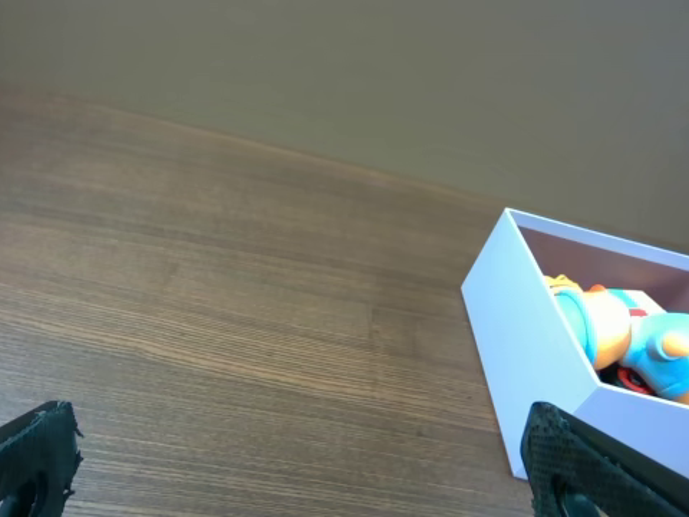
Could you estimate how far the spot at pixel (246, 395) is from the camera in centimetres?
28.8 centimeters.
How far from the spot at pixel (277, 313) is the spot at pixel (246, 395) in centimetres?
It's about 8.1 centimeters.
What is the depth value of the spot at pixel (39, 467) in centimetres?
7.7 centimeters from the camera.
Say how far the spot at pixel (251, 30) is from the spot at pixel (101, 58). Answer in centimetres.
~19.1 centimeters
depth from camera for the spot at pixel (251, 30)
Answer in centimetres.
Maybe 52.9 centimeters.
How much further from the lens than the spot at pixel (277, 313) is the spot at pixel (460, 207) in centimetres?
By about 24.9 centimeters.
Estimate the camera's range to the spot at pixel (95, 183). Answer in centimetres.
The camera is 42.8 centimeters from the spot at pixel (95, 183).
